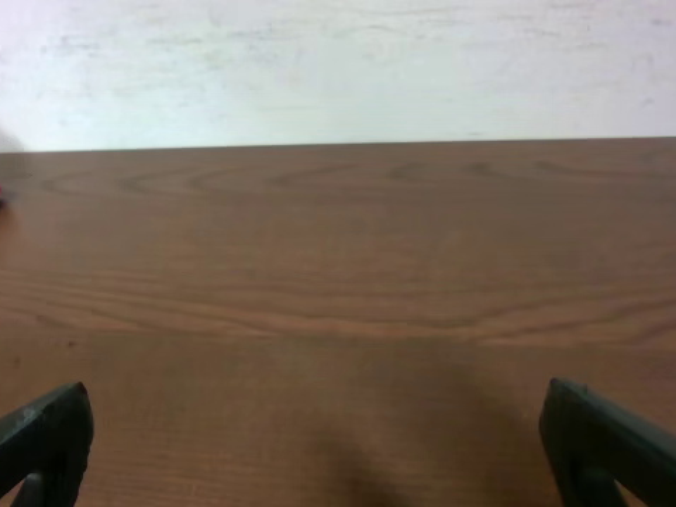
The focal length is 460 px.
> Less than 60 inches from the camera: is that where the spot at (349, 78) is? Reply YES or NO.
YES.
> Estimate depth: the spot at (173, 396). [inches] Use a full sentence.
The distance between the lens and the spot at (173, 396) is 11.5 inches.
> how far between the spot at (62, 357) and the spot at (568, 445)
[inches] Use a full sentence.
distance from the spot at (62, 357) to the spot at (568, 445) is roughly 13.5 inches
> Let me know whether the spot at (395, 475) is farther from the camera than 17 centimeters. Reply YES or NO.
YES.
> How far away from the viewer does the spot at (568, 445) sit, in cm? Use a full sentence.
In this image, the depth of the spot at (568, 445) is roughly 8.8 centimeters.
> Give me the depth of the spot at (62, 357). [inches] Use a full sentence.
The range from the camera to the spot at (62, 357) is 12.7 inches.
